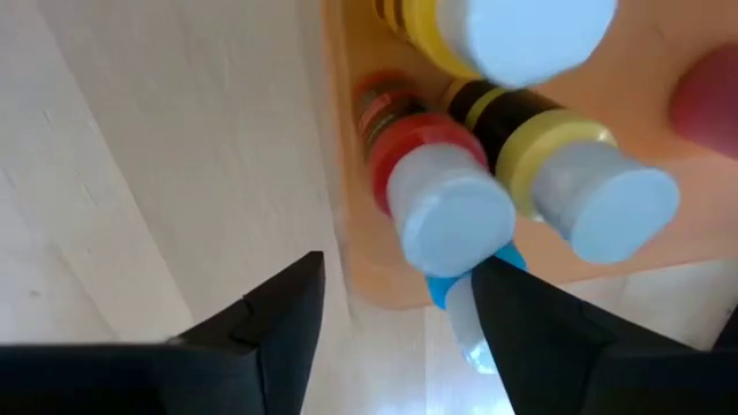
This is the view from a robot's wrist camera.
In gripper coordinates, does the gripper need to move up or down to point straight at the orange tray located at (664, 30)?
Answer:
up
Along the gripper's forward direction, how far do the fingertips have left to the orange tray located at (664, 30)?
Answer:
0.090 metres
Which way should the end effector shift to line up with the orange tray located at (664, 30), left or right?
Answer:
right
